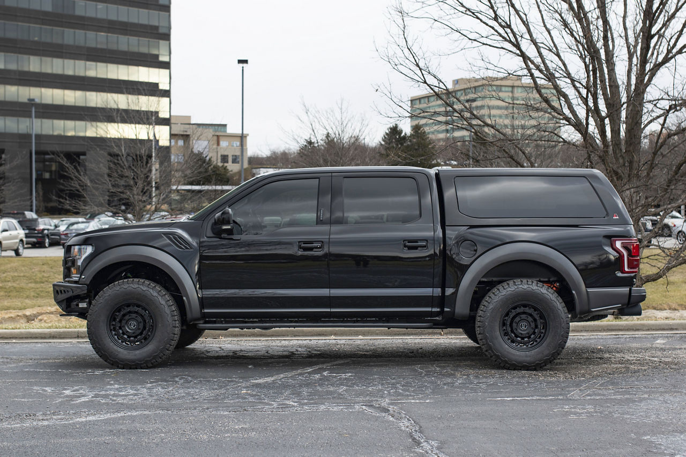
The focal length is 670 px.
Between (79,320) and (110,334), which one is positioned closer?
(110,334)

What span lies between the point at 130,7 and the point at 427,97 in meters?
66.5

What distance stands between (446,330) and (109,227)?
4.68 meters

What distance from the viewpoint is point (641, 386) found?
596 cm

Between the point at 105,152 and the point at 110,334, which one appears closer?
the point at 110,334

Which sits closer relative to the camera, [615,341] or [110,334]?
[110,334]

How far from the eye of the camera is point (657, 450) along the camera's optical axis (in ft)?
13.9

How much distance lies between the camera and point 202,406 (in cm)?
528

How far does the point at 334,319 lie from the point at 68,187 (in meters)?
53.2

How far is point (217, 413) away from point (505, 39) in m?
8.78

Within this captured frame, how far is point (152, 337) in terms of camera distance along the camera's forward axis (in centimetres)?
668

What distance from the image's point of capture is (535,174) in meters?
6.88

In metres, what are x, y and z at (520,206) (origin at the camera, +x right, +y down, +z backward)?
(1.80, -0.22, -6.77)

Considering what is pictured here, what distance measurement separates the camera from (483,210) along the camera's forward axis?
6734mm

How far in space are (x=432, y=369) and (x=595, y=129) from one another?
7735mm

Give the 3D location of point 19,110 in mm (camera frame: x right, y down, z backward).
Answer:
(-33273, -12137, -68375)

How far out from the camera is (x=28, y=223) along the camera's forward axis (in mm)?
34375

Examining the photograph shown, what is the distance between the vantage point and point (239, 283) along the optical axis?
663 cm

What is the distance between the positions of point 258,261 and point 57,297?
83.4 inches

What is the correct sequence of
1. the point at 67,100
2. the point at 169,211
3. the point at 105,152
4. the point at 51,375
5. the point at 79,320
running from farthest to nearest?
the point at 67,100 → the point at 105,152 → the point at 169,211 → the point at 79,320 → the point at 51,375

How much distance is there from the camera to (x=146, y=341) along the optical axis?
671 centimetres

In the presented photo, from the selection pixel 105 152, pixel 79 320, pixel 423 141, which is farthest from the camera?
pixel 423 141

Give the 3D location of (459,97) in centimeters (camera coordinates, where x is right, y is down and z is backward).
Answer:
(231, -262, -1326)
